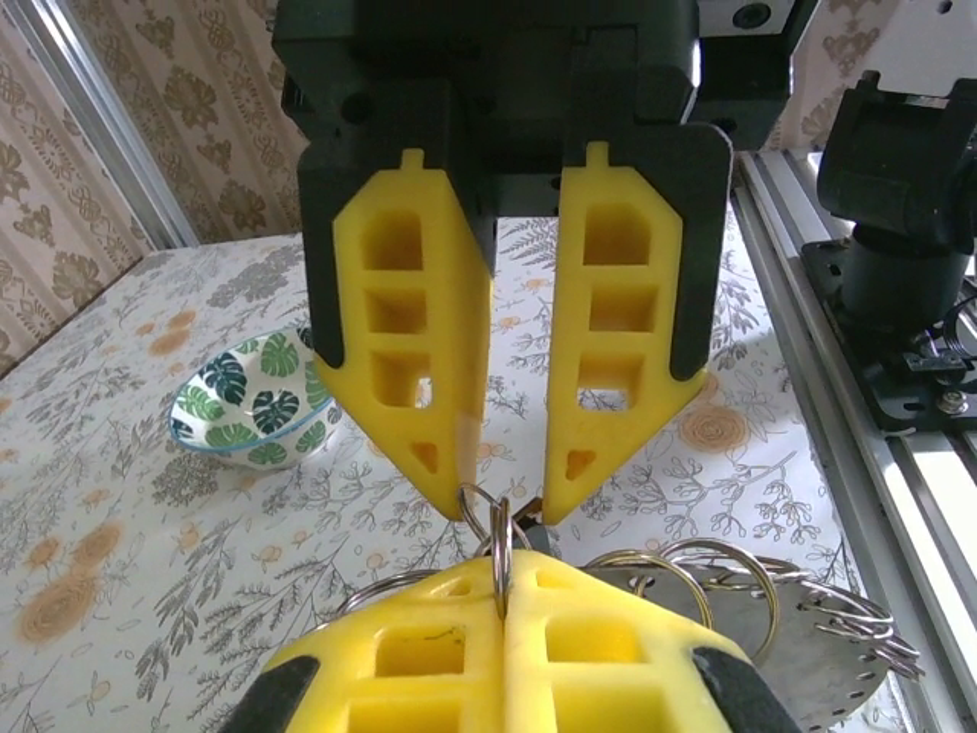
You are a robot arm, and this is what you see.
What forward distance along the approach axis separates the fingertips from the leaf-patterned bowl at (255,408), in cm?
30.5 cm
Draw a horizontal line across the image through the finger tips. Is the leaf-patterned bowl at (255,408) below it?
no
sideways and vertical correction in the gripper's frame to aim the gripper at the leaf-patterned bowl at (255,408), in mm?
176 mm to the left; 143 mm down
